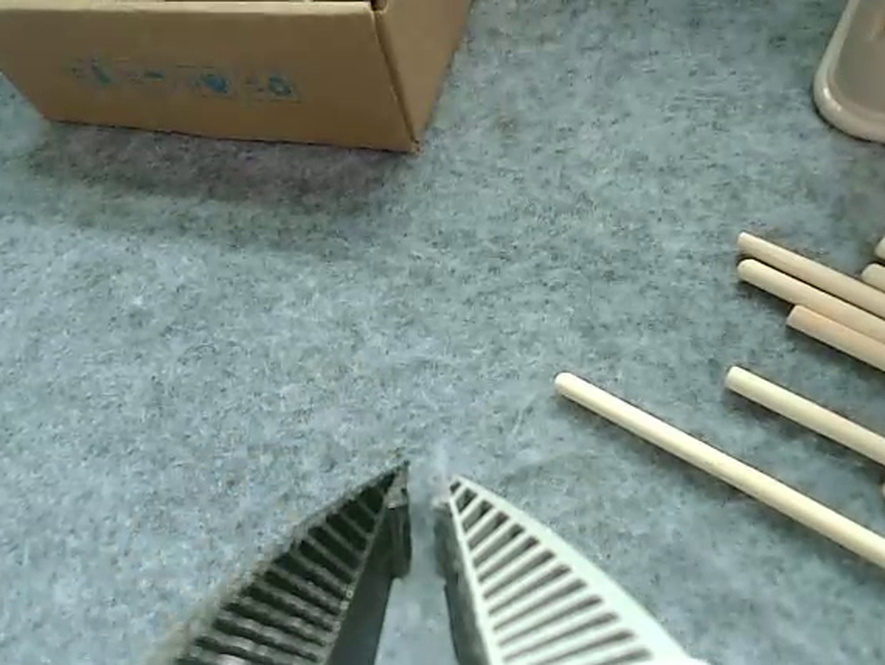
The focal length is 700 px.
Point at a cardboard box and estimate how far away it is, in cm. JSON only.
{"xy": [253, 38], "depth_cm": 18.9}
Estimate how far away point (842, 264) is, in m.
0.177
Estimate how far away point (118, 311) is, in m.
0.211
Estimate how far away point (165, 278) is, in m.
0.213
